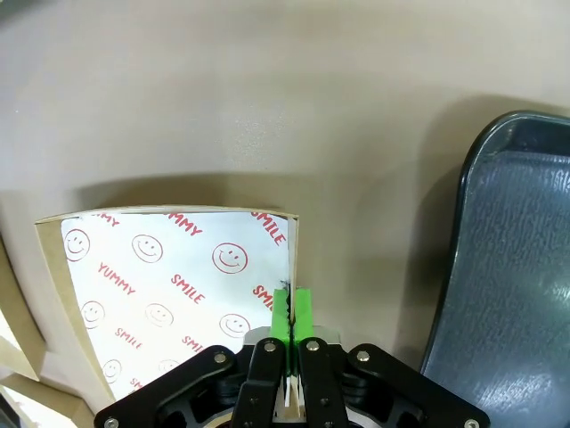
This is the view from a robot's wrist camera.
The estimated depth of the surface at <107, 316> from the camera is 16.0 centimeters.
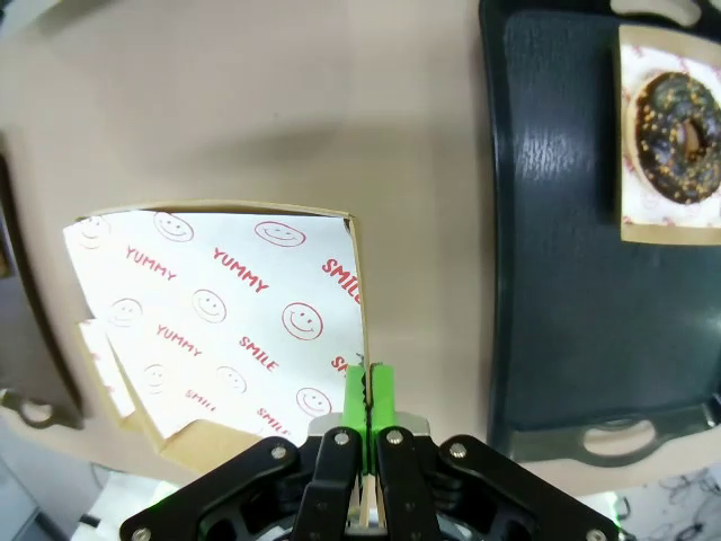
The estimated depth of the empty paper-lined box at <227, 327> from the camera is 16.1 centimeters.
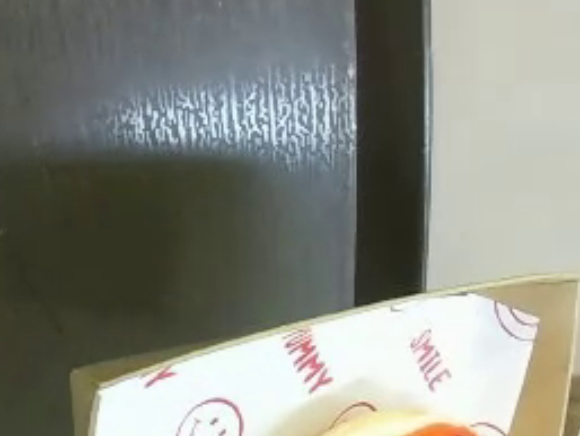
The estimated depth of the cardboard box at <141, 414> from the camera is 14.5 centimeters.
